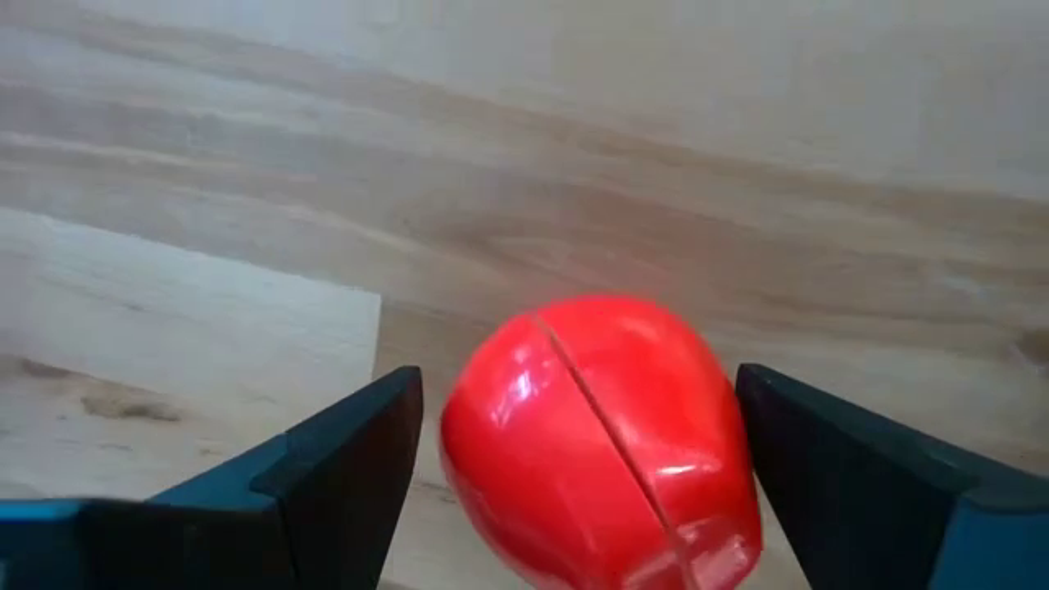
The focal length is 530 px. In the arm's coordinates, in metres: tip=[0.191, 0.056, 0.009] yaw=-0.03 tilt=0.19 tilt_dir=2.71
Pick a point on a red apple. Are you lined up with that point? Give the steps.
Red apple: pixel (599, 435)
Where the gripper would land: (588, 387)
Gap right in the picture ≈ 0.004 m
Gap up in the picture ≈ 0.004 m
Picture right, in the arm's axes = (cos(yaw), sin(yaw)) = (cos(-0.03), sin(-0.03)) = (1.000, -0.030)
Picture up, in the arm's axes = (-sin(yaw), cos(yaw)) = (0.030, 1.000)
Move = gap right × picture right + gap up × picture up = 0.004 × (1.000, -0.030) + 0.004 × (0.030, 1.000) = (0.004, 0.004) m
New position = tip + move = (0.191, 0.056) + (0.004, 0.004) = (0.195, 0.060) m
Length of the move = √(0.004² + 0.004²) = 0.006 m
Lined up (within 0.02 m)? 0.006 < 0.02, so yes
